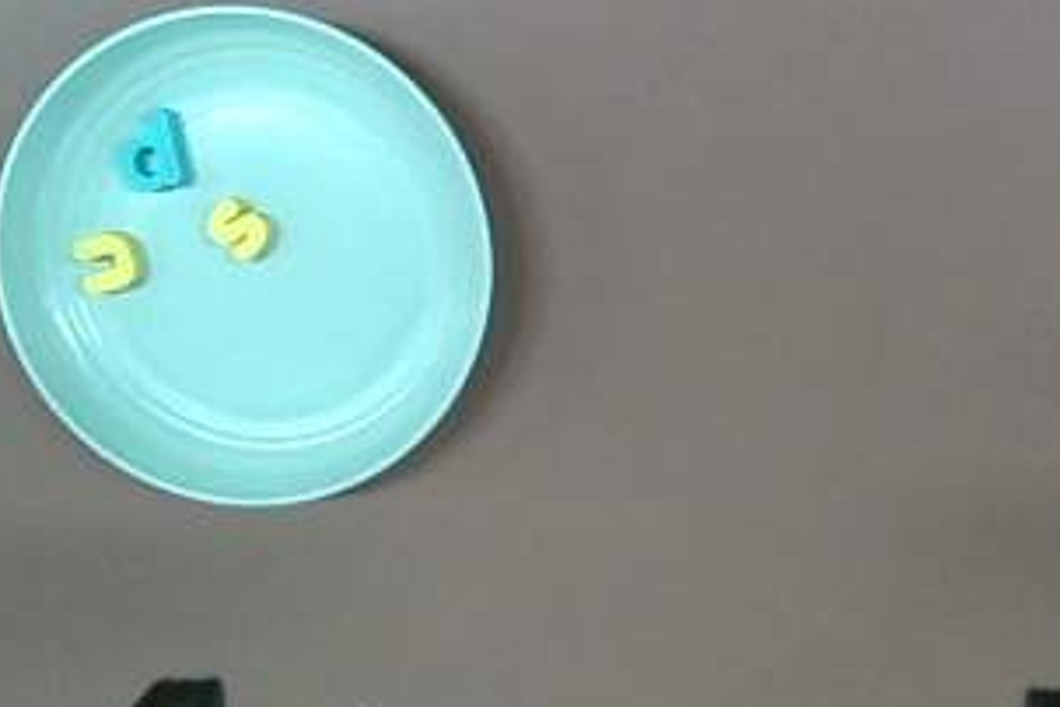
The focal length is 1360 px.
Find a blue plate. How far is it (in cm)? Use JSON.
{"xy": [285, 376], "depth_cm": 55.2}
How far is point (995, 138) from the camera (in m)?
0.541
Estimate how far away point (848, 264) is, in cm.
54.8
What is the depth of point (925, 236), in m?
0.546
